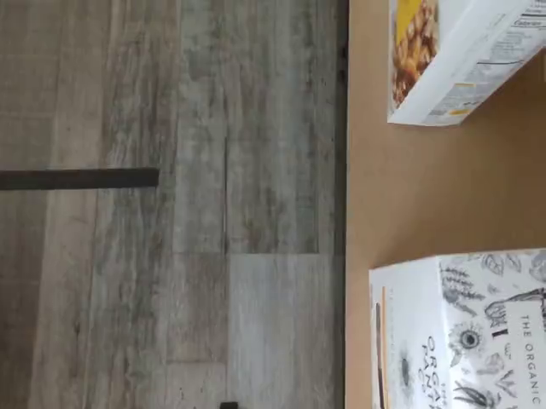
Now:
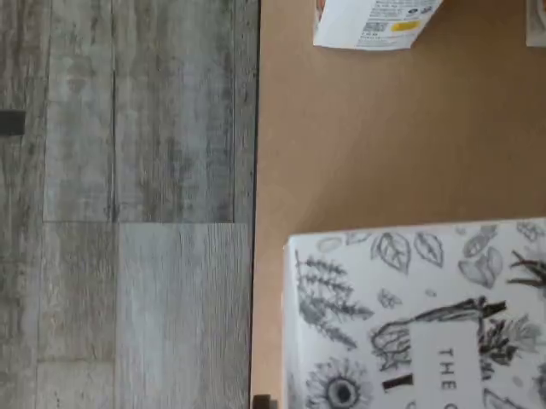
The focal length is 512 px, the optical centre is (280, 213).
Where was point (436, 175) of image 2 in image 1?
[482, 218]
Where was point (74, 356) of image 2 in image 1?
[196, 358]
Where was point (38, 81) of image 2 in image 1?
[169, 145]
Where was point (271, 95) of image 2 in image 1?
[357, 158]
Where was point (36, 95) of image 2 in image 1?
[167, 156]
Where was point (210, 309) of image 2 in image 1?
[300, 322]
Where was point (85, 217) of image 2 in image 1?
[204, 249]
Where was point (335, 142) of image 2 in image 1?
[405, 193]
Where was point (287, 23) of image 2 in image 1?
[368, 106]
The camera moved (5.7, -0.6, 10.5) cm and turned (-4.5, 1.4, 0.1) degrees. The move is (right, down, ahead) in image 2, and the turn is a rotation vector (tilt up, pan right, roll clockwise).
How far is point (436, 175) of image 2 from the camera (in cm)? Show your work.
Match in image 1: (482, 218)
Lens distortion: small
With the camera's turn undone = (482, 218) rotated by (4.5, -1.4, -0.1) degrees = (468, 178)
Parallax in x = 468 - 436 = 32 px
Pixels from centre = 468 - 280 = 188 px
Depth = (focal length × move right - pixels from centre × move ahead) / parallax = (512 × 5.7 - 188 × 10.5) / 32 = (2918.4 - 1974) / 32 = 944.4 / 32 = 29.5 cm
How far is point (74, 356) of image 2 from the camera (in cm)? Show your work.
Match in image 1: (196, 358)
Lens distortion: small
With the camera's turn undone = (196, 358) rotated by (4.5, -1.4, -0.1) degrees = (185, 316)
Parallax in x = 185 - 74 = 111 px
Pixels from centre = 185 - 280 = -95 px
Depth = (focal length × move right - pixels from centre × move ahead) / parallax = (512 × 5.7 - (-95) × 10.5) / 111 = (2918.4 - (-997.5)) / 111 = 3915.9 / 111 = 35.3 cm
